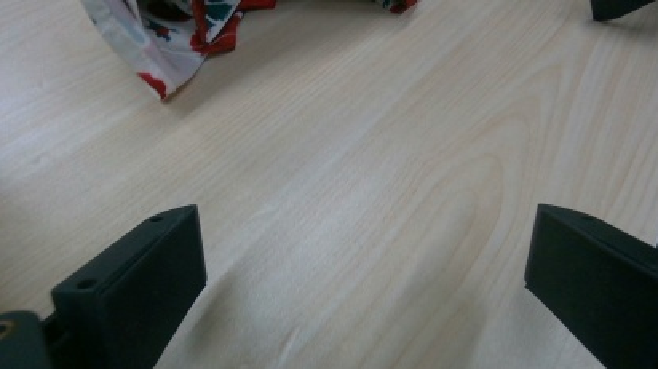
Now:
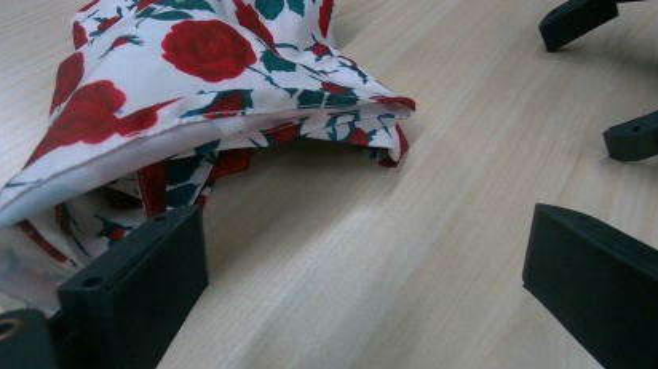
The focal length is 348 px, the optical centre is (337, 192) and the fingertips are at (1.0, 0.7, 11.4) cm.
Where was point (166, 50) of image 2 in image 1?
out of view
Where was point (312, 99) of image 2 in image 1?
out of view
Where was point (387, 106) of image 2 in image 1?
out of view
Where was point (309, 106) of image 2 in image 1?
out of view
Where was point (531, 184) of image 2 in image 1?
[523, 32]
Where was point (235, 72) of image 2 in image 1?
out of view
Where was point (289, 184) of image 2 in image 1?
[311, 19]
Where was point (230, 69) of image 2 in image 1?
out of view
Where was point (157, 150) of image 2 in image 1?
out of view
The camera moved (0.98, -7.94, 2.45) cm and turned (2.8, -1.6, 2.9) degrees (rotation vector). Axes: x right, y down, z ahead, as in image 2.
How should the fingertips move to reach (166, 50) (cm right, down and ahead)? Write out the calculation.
Same point in image 1: out of view, so can't triangulate
Depth ~ 12.6 cm
Right of the camera = (x - centre x) * depth / focal length = (166 - 337) * 12.6 / 348 = -6.2 cm
Down from the camera = (y - centre y) * depth / focal length = (50 - 192) * 12.6 / 348 = -5.1 cm
Offset = (right, down, depth) - fingertips = (-6.2, -5.1, 12.6) - (1.0, 0.7, 11.4) = (-7.2, -5.8, 1.2) cm
If I closed now, would that point be between the fingertips? no
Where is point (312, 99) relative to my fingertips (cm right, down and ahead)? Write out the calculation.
Same point in image 1: out of view, so can't triangulate
Depth ~ 12.4 cm
Right of the camera = (x - centre x) * depth / focal length = (312 - 337) * 12.4 / 348 = -0.9 cm
Down from the camera = (y - centre y) * depth / focal length = (99 - 192) * 12.4 / 348 = -3.3 cm
Offset = (right, down, depth) - fingertips = (-0.9, -3.3, 12.4) - (1.0, 0.7, 11.4) = (-1.9, -4.0, 1.0) cm
If I closed now, would that point be between the fingertips? no
